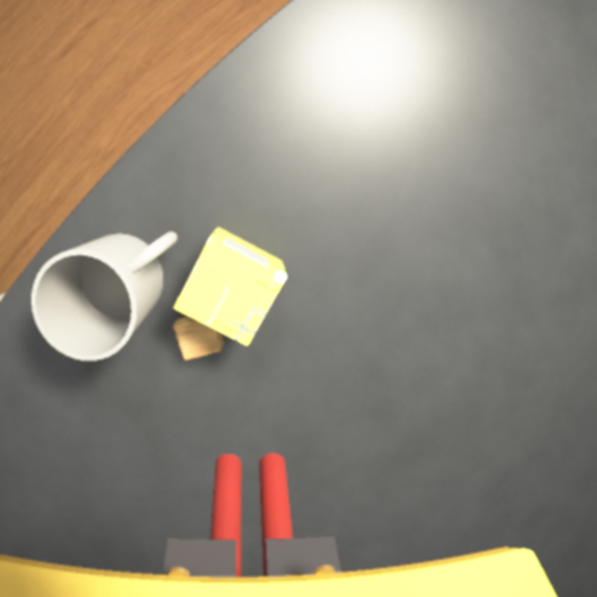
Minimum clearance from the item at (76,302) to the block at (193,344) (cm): 2.5 centimetres
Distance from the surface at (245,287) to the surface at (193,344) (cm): 9.4 centimetres
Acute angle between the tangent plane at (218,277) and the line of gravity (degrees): 90°
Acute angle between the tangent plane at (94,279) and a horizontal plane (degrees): 0°
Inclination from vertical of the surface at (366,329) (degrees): 90°
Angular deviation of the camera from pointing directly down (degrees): 15°
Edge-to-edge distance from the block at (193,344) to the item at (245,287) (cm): 0.6 centimetres
